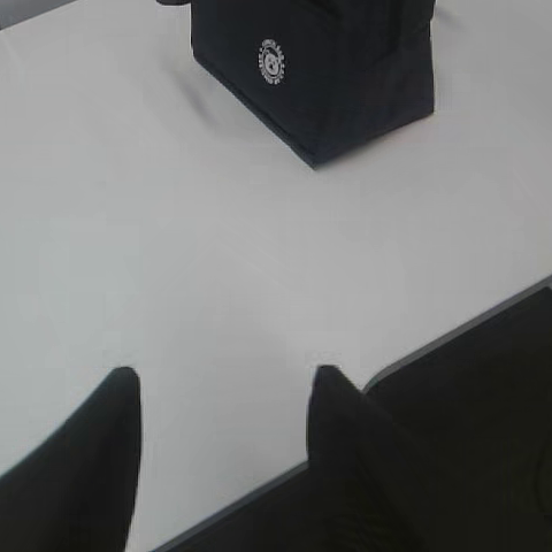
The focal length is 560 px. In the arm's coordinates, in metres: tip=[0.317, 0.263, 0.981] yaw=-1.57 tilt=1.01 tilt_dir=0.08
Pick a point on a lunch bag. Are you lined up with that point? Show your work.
Lunch bag: at (328, 70)
Going straight down, the gripper lands: below the image
Offset right in the image ≈ 0.058 m
Offset up in the image ≈ 0.303 m
Image right, in the arm's axes = (cos(yaw), sin(yaw)) = (cos(-1.57), sin(-1.57)) = (0.001, -1.000)
Image up, in the arm's axes = (-sin(yaw), cos(yaw)) = (1.000, 0.001)
Move = offset right × image right + offset up × image up = 0.058 × (0.001, -1.000) + 0.303 × (1.000, 0.001) = (0.303, -0.058) m
New position = tip + move = (0.317, 0.263) + (0.303, -0.058) = (0.620, 0.205) m
Distance to move = √(0.303² + (-0.058)²) = 0.309 m
Lined up (within 0.02 m)? 0.309 ≥ 0.02, so no
